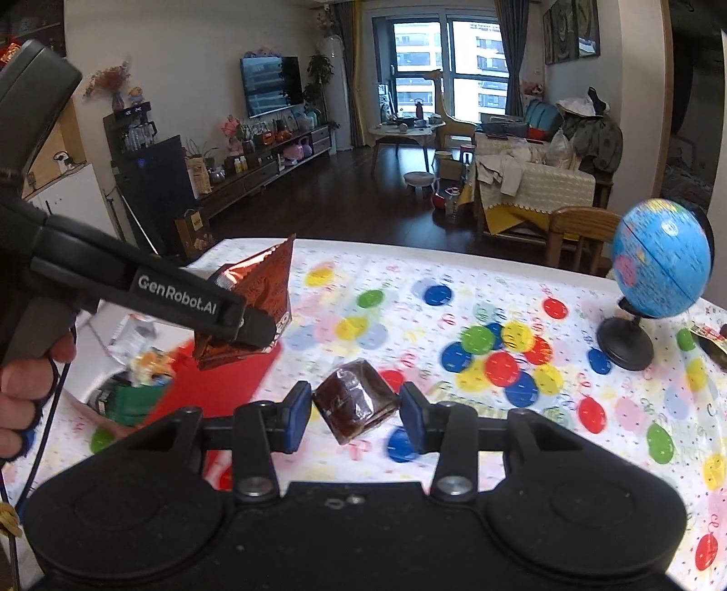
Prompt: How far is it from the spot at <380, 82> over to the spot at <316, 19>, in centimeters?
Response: 134.1 cm

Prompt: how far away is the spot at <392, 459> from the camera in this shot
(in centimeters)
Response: 28.8 cm

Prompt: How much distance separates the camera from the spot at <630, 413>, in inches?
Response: 10.8 in

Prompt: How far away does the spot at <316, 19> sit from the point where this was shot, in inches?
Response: 132.5 in

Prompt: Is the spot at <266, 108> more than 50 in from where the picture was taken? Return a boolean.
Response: true

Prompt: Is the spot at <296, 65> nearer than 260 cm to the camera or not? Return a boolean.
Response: false

